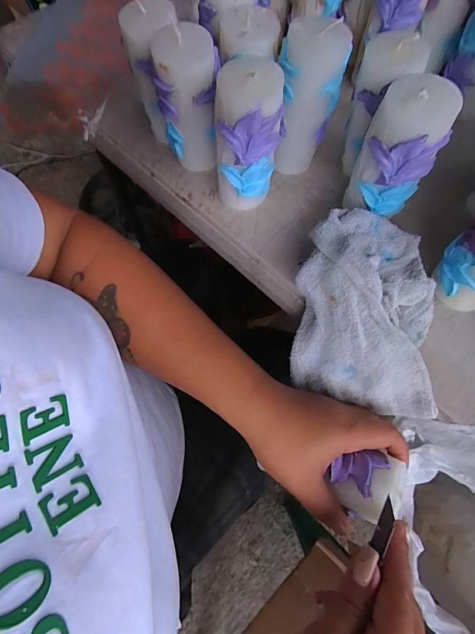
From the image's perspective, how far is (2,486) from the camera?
139 millimetres

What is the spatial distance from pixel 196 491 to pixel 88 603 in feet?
0.660

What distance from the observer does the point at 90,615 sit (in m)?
0.136

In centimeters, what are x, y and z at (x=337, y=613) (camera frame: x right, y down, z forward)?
(5.5, 16.2, 18.3)

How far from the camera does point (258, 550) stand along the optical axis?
835 mm

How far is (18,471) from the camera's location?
0.145 m

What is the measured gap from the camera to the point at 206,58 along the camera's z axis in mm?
245

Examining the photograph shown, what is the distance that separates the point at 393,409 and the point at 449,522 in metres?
0.320

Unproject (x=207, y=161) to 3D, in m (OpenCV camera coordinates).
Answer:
(-0.030, -0.155, 0.334)

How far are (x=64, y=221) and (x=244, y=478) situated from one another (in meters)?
0.297

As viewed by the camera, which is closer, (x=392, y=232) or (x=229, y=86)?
(x=229, y=86)

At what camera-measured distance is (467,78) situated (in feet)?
1.070

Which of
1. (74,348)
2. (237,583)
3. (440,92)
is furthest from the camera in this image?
(237,583)

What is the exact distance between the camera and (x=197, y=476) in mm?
334

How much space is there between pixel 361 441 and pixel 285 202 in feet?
0.733

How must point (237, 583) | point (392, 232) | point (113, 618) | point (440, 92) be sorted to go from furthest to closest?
point (237, 583) → point (392, 232) → point (440, 92) → point (113, 618)

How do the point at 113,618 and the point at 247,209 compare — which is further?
the point at 247,209

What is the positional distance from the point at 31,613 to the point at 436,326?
0.974 ft

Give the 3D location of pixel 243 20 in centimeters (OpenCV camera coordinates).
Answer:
(0.4, -22.2, 25.0)

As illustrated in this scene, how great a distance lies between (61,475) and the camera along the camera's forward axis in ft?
0.518

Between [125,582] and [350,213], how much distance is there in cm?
27.1

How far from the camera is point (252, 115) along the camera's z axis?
0.756 ft

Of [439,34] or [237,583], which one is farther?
[237,583]
